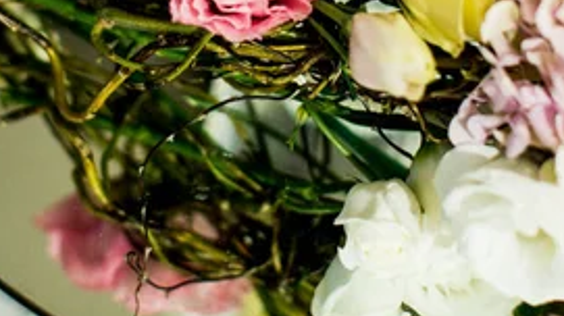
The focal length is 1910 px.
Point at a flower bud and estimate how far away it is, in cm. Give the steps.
Location: (390, 55)
Endpoints: (352, 19), (423, 94)
Apparent size = √((423 − 352)² + (94 − 19)²) = 103 px
Physical size ≈ 3.1 cm
Depth = focal length × physical size ÷ apparent size = 1910 × 3.1 ÷ 103 = 57.5 cm
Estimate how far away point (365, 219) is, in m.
0.593
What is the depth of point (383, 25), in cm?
57.8
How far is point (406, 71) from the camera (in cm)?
57.5
